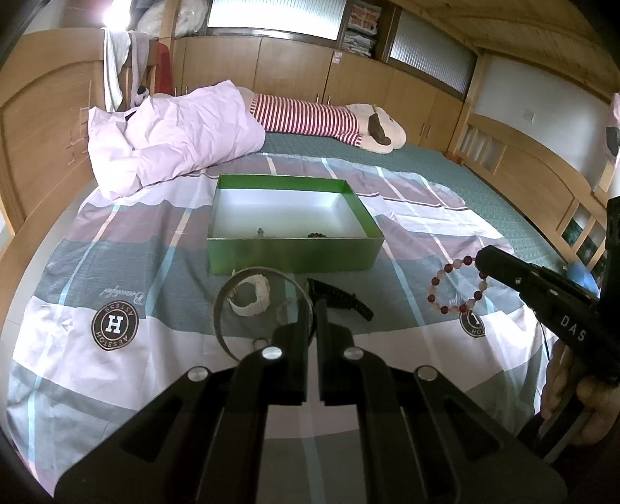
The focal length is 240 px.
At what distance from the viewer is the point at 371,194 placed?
2.123ft

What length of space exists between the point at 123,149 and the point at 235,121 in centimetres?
33.5

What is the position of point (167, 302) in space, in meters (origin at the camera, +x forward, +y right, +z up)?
(0.281, -0.197, -0.078)

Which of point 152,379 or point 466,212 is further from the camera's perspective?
point 466,212

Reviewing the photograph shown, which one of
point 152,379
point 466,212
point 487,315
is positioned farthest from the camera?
point 466,212

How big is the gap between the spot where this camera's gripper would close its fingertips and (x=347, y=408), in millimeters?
188

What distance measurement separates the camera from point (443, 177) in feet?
3.226

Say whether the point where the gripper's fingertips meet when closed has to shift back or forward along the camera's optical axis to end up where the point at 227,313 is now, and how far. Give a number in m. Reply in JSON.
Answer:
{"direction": "forward", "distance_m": 0.166}

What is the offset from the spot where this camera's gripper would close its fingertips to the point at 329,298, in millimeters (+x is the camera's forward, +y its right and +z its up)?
(205, 29, -40)

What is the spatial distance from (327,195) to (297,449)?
0.476 m

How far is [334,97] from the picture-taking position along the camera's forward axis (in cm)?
111.8

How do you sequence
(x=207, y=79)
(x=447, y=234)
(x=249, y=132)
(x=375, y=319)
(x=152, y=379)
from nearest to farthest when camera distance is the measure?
(x=152, y=379), (x=375, y=319), (x=447, y=234), (x=249, y=132), (x=207, y=79)

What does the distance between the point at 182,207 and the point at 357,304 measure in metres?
0.393

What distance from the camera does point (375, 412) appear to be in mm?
46

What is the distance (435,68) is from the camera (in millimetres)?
1081

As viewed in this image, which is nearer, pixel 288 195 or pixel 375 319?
pixel 375 319

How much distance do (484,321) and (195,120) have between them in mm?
840

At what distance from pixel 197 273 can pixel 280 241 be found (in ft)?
0.457

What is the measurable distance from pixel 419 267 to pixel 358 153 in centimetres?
66.2

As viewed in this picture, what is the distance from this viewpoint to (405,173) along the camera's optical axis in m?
0.820

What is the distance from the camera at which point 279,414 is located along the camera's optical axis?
0.212 m

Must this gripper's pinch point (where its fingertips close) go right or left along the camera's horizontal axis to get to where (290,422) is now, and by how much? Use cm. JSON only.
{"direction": "left", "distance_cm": 2.1}

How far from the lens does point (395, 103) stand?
1191mm

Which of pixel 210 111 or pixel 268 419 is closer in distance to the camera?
pixel 268 419

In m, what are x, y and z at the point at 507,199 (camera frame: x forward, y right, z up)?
(1.090, 1.235, 0.291)

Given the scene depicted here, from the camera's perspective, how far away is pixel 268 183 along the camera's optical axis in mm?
475

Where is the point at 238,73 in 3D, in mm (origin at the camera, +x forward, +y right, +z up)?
(918, -356, 859)
